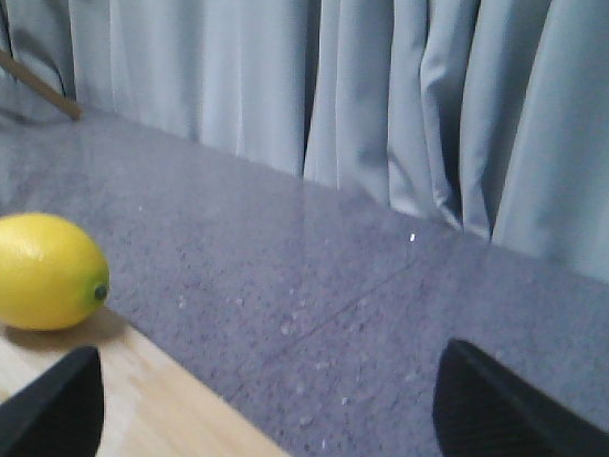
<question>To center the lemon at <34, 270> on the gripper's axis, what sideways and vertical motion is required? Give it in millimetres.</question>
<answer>123 mm left, 46 mm down</answer>
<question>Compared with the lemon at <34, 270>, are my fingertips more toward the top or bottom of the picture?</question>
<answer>bottom</answer>
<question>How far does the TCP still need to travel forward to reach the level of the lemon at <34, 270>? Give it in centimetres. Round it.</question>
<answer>16 cm</answer>
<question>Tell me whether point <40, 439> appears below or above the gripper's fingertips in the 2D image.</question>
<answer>below</answer>
